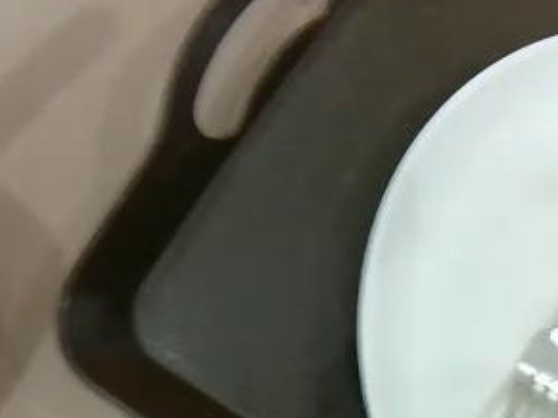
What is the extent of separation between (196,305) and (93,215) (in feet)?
0.19

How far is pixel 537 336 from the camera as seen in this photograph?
0.25m

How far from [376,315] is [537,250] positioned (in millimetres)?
69

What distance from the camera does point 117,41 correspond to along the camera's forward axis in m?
0.30

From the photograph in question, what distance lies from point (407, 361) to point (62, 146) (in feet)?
0.55

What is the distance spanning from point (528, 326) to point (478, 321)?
0.02 m

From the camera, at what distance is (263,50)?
0.29 meters

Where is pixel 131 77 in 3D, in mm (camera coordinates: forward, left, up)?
(292, 64, 57)

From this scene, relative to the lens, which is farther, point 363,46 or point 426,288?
point 363,46

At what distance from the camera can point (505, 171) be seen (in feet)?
0.84

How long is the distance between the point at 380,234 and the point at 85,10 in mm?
168

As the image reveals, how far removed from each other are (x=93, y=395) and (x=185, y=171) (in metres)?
0.10

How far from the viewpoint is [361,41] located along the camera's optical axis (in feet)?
0.94

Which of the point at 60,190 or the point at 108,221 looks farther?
the point at 60,190

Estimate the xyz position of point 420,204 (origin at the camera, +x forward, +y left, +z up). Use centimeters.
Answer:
(25.0, -5.1, 0.2)

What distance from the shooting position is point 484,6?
291 millimetres

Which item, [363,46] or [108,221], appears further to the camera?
[363,46]

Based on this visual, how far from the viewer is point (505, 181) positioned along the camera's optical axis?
255 millimetres

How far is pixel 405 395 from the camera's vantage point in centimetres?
23.6

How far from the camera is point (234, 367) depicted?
259mm

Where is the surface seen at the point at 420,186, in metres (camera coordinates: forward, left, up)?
(0.251, -0.051, 0.009)
